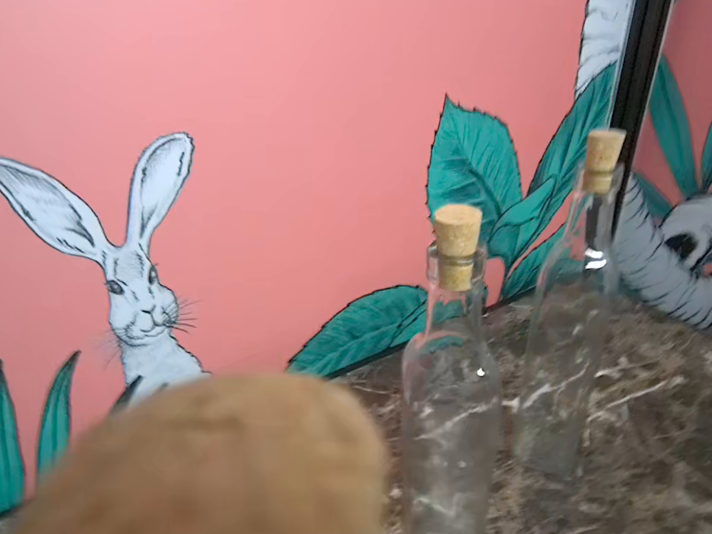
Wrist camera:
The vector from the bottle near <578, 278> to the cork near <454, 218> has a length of seven inches.
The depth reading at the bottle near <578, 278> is fourteen inches.
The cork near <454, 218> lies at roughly nine inches from the camera.
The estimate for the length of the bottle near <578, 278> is eleven inches.
